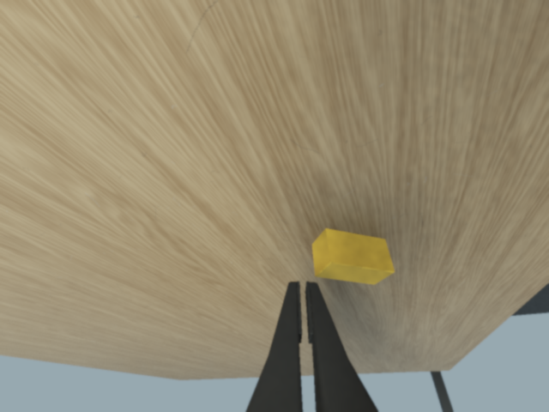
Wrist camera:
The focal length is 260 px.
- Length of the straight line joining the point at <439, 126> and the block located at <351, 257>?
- roughly 8.9 cm
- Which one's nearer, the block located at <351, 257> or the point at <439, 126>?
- the point at <439, 126>
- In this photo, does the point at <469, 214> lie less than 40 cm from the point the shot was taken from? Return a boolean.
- true
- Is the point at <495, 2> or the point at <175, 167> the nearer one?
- the point at <495, 2>
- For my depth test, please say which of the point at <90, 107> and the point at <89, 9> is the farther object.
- the point at <90, 107>
